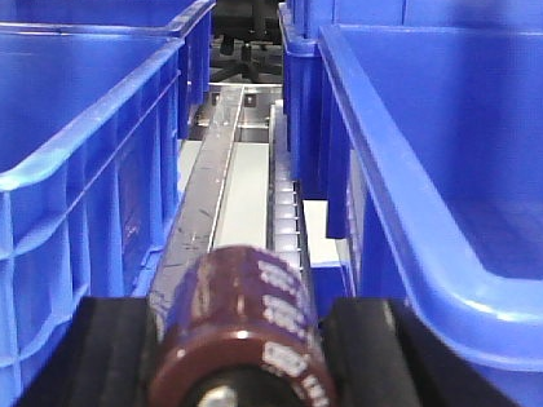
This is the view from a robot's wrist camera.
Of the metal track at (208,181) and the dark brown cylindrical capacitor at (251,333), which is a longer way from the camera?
the metal track

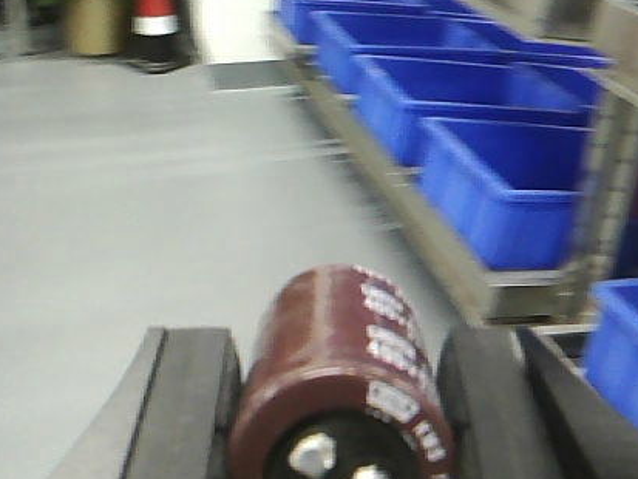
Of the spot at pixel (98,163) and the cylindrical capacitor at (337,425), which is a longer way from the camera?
the spot at pixel (98,163)

